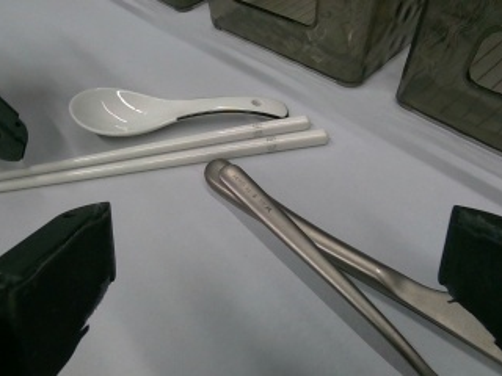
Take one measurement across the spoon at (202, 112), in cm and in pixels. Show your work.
True size ≈ 13.6 cm
Edges: (71, 112), (286, 112)
Apparent size = 286 - 71 = 215 px
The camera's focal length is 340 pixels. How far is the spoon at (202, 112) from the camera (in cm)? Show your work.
Depth = focal length × true size / apparent size = 340 × 13.6 / 215 = 21.5 cm
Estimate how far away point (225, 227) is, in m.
0.17
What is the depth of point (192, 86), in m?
0.24
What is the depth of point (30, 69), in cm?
28.6
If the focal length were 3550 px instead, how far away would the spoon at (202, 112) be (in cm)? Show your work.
Depth = focal length × true size / apparent size = 3550 × 13.6 / 215 = 224.6 cm
